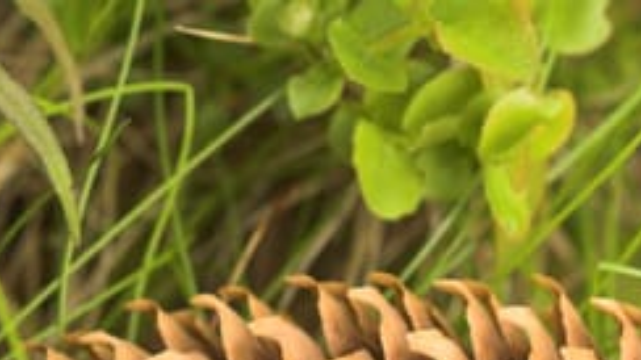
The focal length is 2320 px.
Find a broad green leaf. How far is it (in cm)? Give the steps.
Pixel: (526, 124)
Edges: (479, 143), (571, 106)
Span in the image = sqrt((571 - 479)^2 + (143 - 106)^2) = 99 px
Actual span: about 1.3 cm
Depth = focal length * actual span / span in the image = 2320 * 1.3 / 99 = 30.5 cm
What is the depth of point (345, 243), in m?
0.362
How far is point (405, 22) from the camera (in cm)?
30.6
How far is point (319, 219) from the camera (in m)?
0.359
